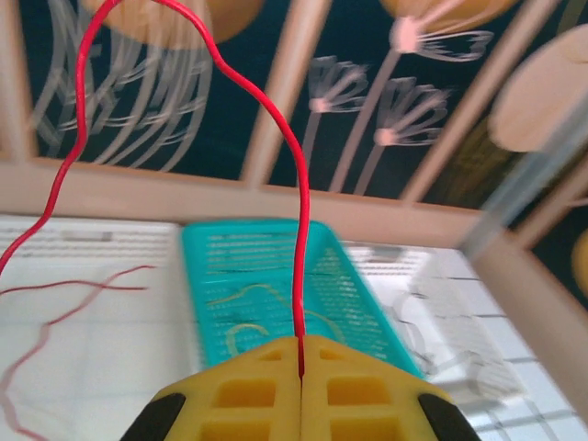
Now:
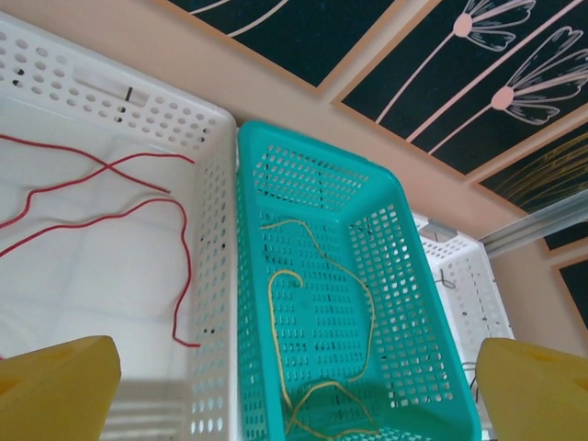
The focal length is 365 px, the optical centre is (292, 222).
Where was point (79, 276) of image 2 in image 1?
[91, 372]
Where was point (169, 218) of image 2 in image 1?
[152, 313]
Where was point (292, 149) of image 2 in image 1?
[230, 233]
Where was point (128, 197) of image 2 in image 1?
[119, 306]
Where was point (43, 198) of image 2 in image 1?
[58, 326]
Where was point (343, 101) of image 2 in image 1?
[268, 183]
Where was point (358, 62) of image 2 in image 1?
[263, 154]
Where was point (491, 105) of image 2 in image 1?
[383, 144]
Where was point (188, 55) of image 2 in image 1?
[143, 193]
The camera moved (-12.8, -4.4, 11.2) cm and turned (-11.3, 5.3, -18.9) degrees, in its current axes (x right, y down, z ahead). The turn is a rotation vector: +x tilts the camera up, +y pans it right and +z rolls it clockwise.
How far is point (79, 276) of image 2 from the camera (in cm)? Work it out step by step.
Match in image 1: (91, 372)
Lens distortion: small
With the camera's turn undone = (91, 372) rotated by (11.3, -5.3, 18.9) degrees = (27, 223)
Parallax in y = 223 − 276 = -53 px
Pixels from centre = 223 − 222 = 1 px
Depth = (focal length × move down − pixels from centre × move ahead) ÷ parallax = (365 × (-4.4) − 1 × 11.2) ÷ (-53) = (-1606 − 11.2) ÷ (-53) = -1617.2 ÷ (-53) = 30.5 cm
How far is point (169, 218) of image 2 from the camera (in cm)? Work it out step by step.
Match in image 1: (152, 313)
Lens distortion: small
With the camera's turn undone = (152, 313) rotated by (11.3, -5.3, 18.9) degrees = (104, 186)
Parallax in x = 104 − 169 = -65 px
Pixels from centre = 104 − 292 = -188 px
Depth = (focal length × move right − pixels from centre × move ahead) ÷ parallax = (365 × (-12.8) − (-188) × 11.2) ÷ (-65) = (-4672 − (-2105.6)) ÷ (-65) = -2566.4 ÷ (-65) = 39.5 cm
